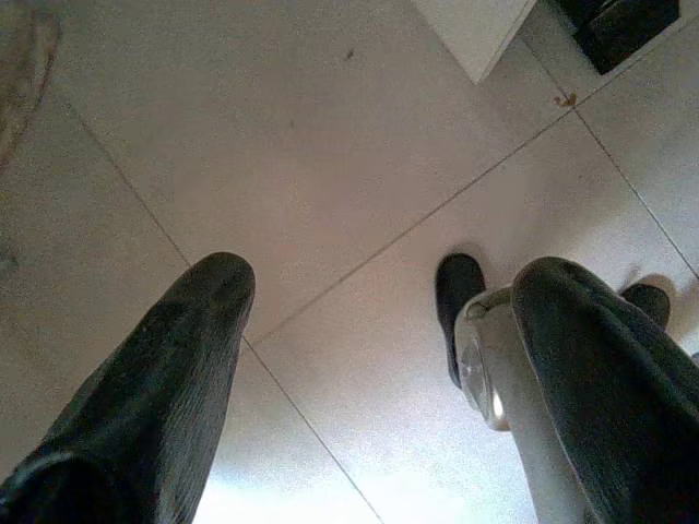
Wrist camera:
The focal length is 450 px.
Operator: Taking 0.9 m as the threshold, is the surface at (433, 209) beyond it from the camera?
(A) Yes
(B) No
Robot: (B)
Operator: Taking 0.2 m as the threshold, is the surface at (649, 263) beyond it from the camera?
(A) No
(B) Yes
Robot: (B)
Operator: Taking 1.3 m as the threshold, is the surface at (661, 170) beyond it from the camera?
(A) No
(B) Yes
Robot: (A)
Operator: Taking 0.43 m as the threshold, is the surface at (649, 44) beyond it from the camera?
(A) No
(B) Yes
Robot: (B)
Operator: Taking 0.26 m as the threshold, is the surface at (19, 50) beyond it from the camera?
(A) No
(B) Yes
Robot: (B)
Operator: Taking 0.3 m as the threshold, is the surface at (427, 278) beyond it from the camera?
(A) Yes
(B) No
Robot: (A)
